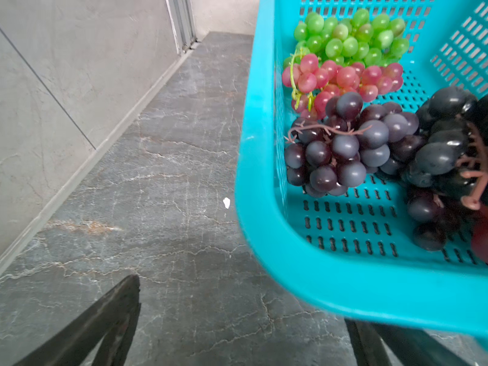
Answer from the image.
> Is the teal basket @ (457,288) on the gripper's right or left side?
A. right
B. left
A
